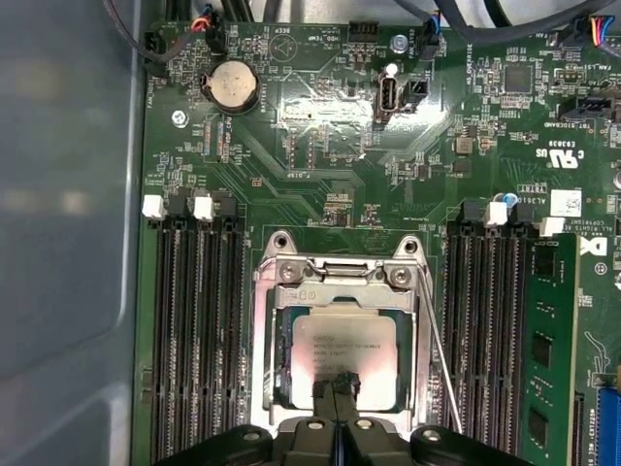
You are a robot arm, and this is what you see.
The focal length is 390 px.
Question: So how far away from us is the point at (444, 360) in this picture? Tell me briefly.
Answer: Approximately 6.5 in.

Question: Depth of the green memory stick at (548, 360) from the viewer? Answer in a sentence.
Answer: It's roughly 5.7 in from the lens.

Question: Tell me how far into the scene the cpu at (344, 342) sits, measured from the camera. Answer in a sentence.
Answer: The camera is 6.3 in from the cpu at (344, 342).

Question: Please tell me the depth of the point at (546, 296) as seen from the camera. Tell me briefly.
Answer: About 5.8 in.

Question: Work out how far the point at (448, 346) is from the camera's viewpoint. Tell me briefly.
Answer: About 6.5 in from the camera.

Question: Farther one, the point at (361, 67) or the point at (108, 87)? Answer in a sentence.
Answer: It would be the point at (361, 67).

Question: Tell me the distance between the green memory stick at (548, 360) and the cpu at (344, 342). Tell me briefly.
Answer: Roughly 3.1 in in a straight line.

